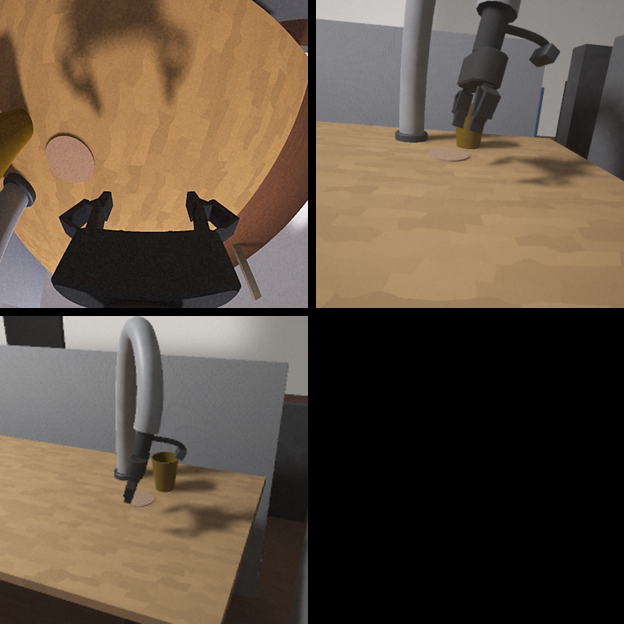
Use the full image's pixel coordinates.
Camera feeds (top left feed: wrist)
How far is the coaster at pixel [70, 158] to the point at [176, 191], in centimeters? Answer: about 20.2 cm
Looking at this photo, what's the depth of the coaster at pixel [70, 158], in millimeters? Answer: about 219 mm
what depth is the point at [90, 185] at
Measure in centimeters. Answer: about 25.5 cm
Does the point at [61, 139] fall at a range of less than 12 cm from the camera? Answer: no
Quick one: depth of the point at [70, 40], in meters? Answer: about 0.137 m
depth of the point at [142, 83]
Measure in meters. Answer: about 0.181 m
